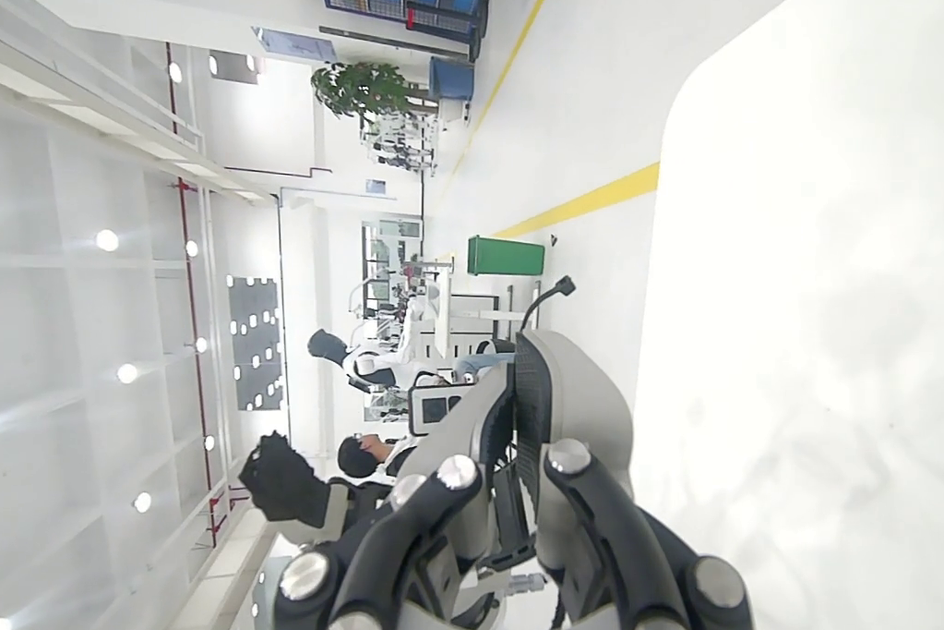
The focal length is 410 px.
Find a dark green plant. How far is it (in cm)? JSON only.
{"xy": [363, 89], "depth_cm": 476.3}
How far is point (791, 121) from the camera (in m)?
0.275
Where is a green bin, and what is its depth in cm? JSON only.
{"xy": [490, 255], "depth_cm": 252.4}
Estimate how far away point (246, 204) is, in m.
6.648
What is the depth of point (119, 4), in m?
3.750
